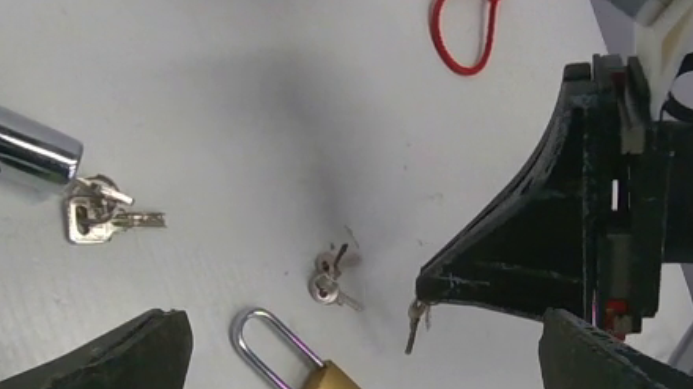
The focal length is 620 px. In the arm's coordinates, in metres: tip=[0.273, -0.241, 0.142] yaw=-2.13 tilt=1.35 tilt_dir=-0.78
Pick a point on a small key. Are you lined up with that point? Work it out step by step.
Small key: at (413, 328)
Going straight down, the gripper lands at: (132, 381)
Gap right in the image ≈ 0.148 m
Gap up in the image ≈ 0.047 m
Image right, in the arm's axes = (cos(yaw), sin(yaw)) = (cos(-2.13), sin(-2.13)) = (-0.531, -0.848)
Image up, in the arm's axes = (-sin(yaw), cos(yaw)) = (0.848, -0.531)
Move = gap right * image right + gap up * image up = 0.148 * (-0.531, -0.848) + 0.047 * (0.848, -0.531) = (-0.039, -0.150) m
New position = tip + move = (0.273, -0.241) + (-0.039, -0.150) = (0.234, -0.391) m
Length of the move = sqrt((-0.039)^2 + (-0.150)^2) = 0.155 m
Lined up (within 0.02 m)? 0.155 >= 0.02, so no
